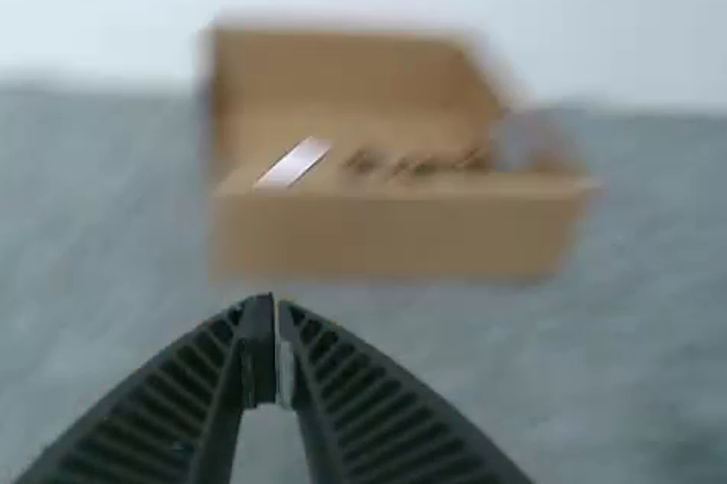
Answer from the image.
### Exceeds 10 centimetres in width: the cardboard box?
yes

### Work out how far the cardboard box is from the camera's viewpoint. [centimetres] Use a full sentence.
From where the picture was taken, the cardboard box is about 50.9 centimetres away.

